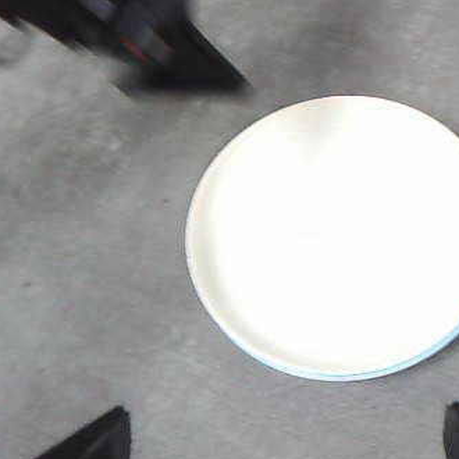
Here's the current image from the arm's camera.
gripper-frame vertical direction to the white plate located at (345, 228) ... down
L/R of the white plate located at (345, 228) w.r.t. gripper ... right
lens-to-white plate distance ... 0.442 metres
